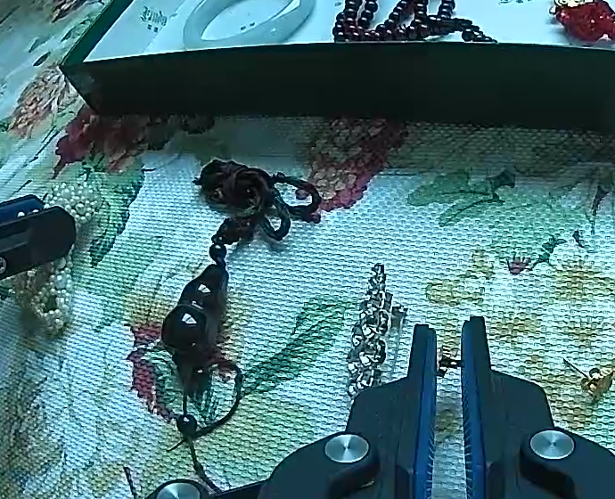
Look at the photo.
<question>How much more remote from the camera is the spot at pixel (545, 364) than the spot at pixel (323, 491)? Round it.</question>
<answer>by 5 centimetres</answer>
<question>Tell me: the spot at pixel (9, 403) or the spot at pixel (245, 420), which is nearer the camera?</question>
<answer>The spot at pixel (245, 420).</answer>
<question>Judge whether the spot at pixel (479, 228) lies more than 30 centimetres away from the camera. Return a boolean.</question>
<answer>false</answer>
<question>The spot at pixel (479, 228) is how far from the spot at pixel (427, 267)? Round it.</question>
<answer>Around 2 centimetres.</answer>
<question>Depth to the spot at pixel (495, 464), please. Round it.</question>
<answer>Approximately 7 centimetres.</answer>
